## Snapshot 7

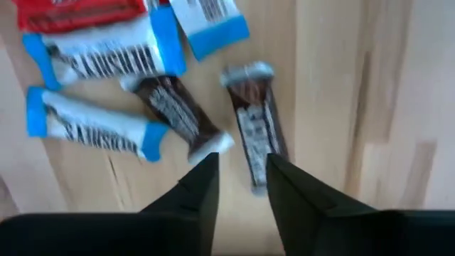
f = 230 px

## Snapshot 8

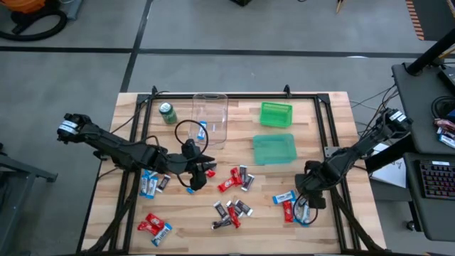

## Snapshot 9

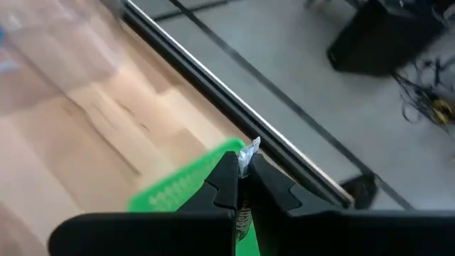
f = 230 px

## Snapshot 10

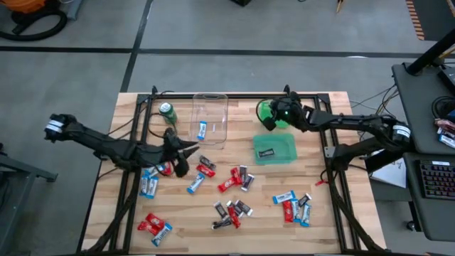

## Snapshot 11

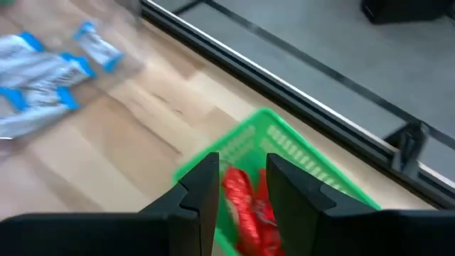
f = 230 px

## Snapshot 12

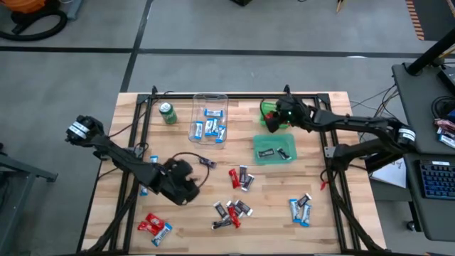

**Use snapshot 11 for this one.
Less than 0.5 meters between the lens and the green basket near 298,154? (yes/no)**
Yes.

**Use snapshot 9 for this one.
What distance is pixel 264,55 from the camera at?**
Roughly 1.768 meters.

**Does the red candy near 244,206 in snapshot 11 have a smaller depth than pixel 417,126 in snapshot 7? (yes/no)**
No.

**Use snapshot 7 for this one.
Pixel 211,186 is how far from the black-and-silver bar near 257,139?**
Roughly 0.073 meters.

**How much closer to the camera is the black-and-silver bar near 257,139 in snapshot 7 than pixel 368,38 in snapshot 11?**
1.509 meters.

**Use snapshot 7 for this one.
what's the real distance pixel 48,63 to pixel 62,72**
Roughly 0.009 meters.

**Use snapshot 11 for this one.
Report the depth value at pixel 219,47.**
Roughly 0.316 meters.

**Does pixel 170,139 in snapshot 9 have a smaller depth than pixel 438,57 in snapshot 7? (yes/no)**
No.

